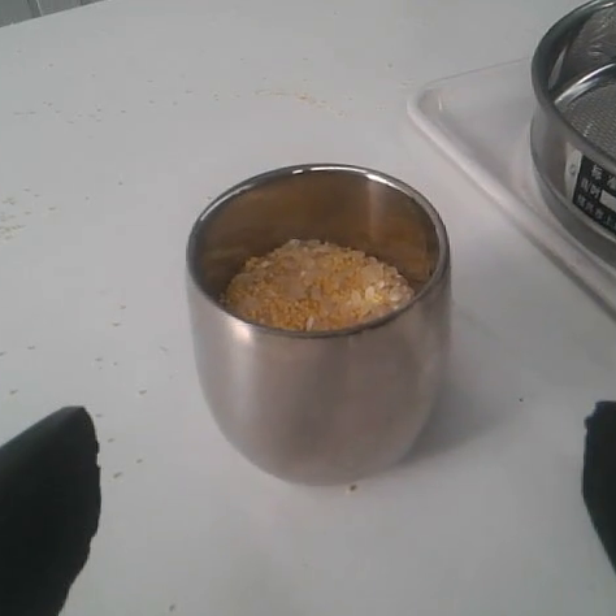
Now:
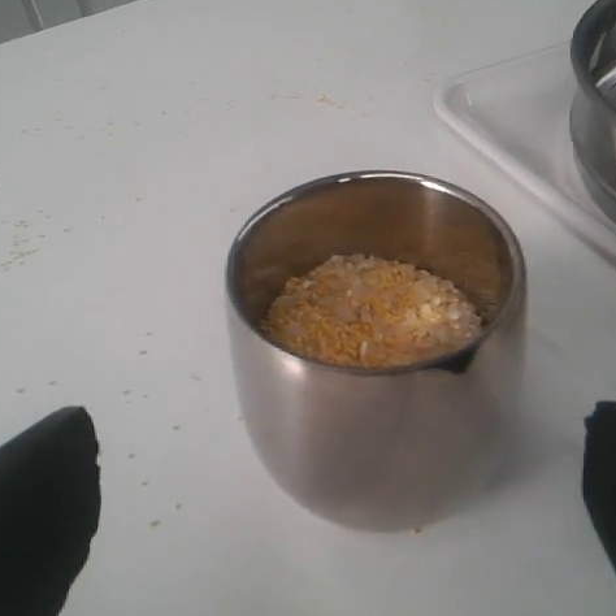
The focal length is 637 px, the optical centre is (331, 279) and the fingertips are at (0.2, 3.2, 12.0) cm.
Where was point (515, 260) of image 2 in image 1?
[442, 245]
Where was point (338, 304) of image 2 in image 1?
[291, 283]
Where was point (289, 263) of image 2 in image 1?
[251, 245]
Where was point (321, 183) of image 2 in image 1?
[277, 174]
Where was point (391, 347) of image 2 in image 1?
[335, 322]
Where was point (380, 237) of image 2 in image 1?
[333, 225]
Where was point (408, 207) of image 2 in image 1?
[355, 198]
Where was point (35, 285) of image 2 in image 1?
[19, 258]
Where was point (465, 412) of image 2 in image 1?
[393, 375]
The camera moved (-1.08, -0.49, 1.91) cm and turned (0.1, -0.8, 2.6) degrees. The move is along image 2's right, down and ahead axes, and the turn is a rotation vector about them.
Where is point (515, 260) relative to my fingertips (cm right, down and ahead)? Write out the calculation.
In image 1: (442, 245)
Lens distortion: small
Corrected for the turn = (442, 245) rotated by (-0.1, 0.8, -2.6) degrees = (450, 241)
Shift in x = 450 − 515 = -65 px
Pixels from centre = 450 − 331 = 119 px
Depth = (focal length × move right − pixels from centre × move ahead) / shift = (637 × (-1.08) − 119 × 1.91) / (-65) = (-687.96 − 227.29) / (-65) = -915.25 / (-65) = 14.1 cm
Right of the camera = (x − centre x) × depth / focal length = (515 − 331) × 14.1 / 637 = 4.1 cm
Down from the camera = (y − centre y) × depth / focal length = (260 − 279) × 14.1 / 637 = -0.4 cm
From the fingertips = (right, down, depth) − fingertips = (4.1, -0.4, 14.1) − (0.2, 3.2, 12.0) = (3.9, -3.6, 2.1) cm
Between the fingers? no
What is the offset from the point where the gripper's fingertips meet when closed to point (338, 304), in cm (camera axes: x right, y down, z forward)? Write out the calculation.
In image 1: (291, 283)
Lens distortion: small
Corrected for the turn = (291, 283) rotated by (-0.1, 0.8, -2.6) degrees = (300, 286)
Shift in x = 300 − 338 = -38 px
Pixels from centre = 300 − 331 = -31 px
Depth = (focal length × move right − pixels from centre × move ahead) / shift = (637 × (-1.08) − (-31) × 1.91) / (-38) = (-687.96 − (-59.21)) / (-38) = -628.75 / (-38) = 16.5 cm
Right of the camera = (x − centre x) × depth / focal length = (338 − 331) × 16.5 / 637 = 0.2 cm
Down from the camera = (y − centre y) × depth / focal length = (304 − 279) × 16.5 / 637 = 0.6 cm
From the fingertips = (right, down, depth) − fingertips = (0.2, 0.6, 16.5) − (0.2, 3.2, 12.0) = (0.0, -2.6, 4.5) cm
Between the fingers? no
